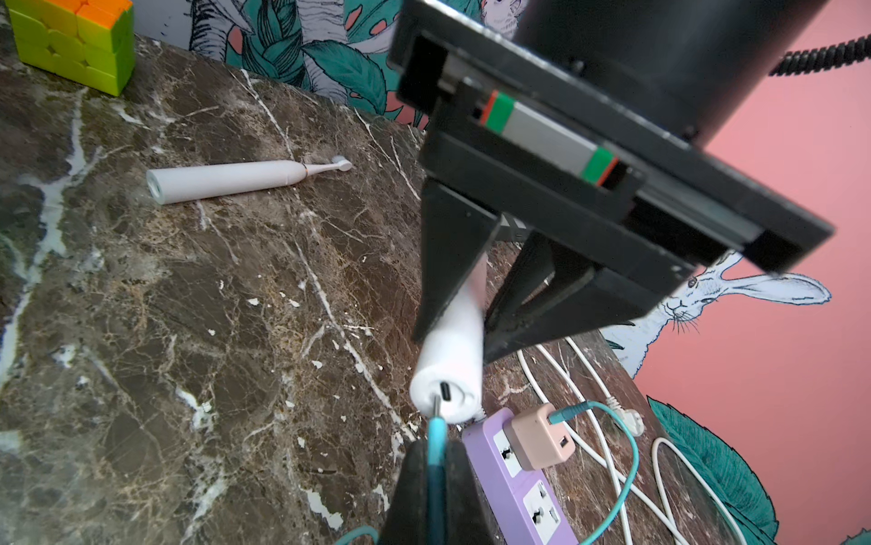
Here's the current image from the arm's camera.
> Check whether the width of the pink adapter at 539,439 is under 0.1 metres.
Yes.
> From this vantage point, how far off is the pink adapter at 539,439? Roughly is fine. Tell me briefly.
0.25 metres from the camera.
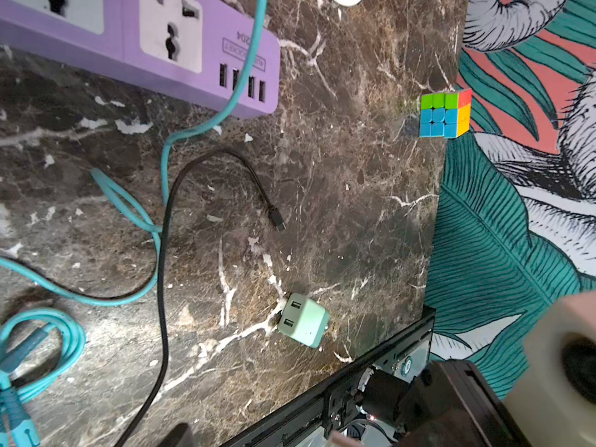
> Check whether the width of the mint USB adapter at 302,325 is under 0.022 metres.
No.
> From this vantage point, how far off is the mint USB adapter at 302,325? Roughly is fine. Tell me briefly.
0.30 metres from the camera.
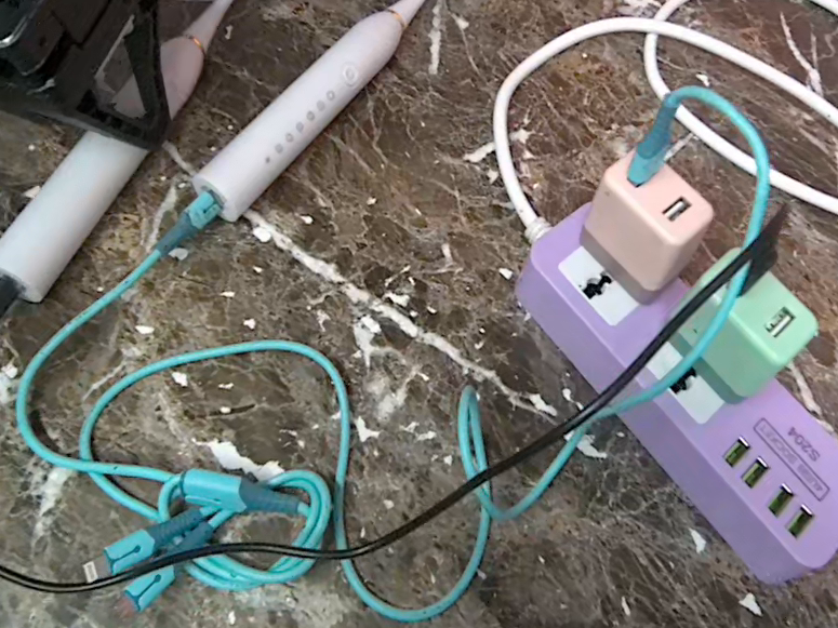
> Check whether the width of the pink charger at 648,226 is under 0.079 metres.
Yes.
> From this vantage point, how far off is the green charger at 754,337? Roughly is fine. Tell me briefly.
0.25 metres from the camera.
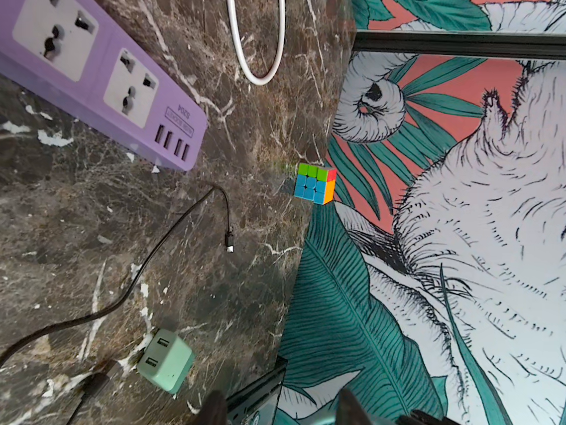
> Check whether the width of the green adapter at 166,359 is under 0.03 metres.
No.
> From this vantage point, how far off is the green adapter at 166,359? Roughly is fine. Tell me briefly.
0.31 metres from the camera.
